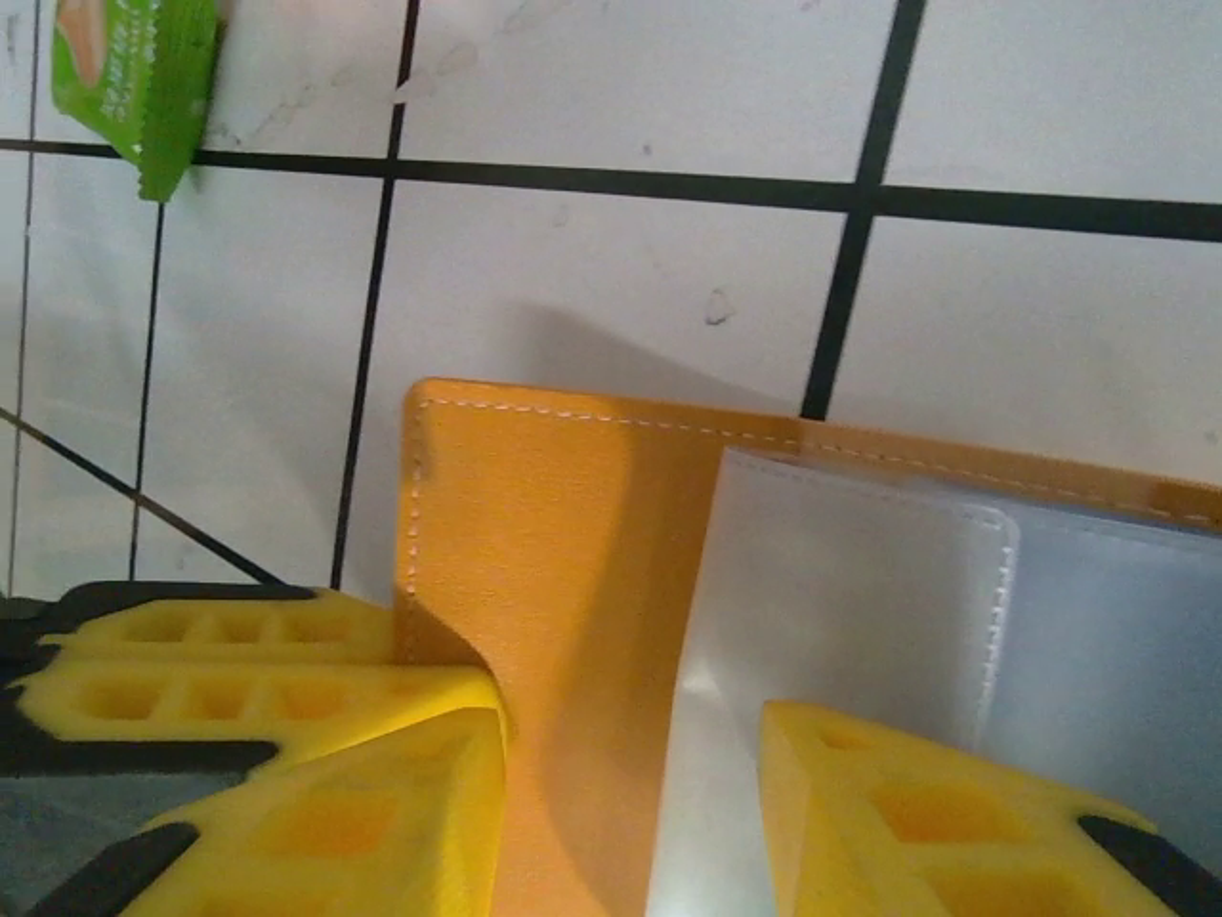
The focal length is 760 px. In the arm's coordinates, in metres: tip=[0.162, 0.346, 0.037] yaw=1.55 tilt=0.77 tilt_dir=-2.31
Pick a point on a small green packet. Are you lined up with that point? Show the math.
Small green packet: pixel (134, 62)
Going straight down, the gripper lands at: (691, 712)
Error right in the picture: about -0.147 m
Error up in the picture: about 0.138 m
Picture right, in the arm's axes = (cos(yaw), sin(yaw)) = (cos(1.55), sin(1.55)) = (0.021, 1.000)
Picture up, in the arm's axes = (-sin(yaw), cos(yaw)) = (-1.000, 0.021)
Move = error right * picture right + error up * picture up = -0.147 * (0.021, 1.000) + 0.138 * (-1.000, 0.021) = (-0.141, -0.144) m
Goal = tip + move = (0.162, 0.346) + (-0.141, -0.144) = (0.021, 0.202) m
Distance to move = sqrt((-0.141)^2 + (-0.144)^2) = 0.202 m
Lined up (within 0.02 m)? 0.202 >= 0.02, so no
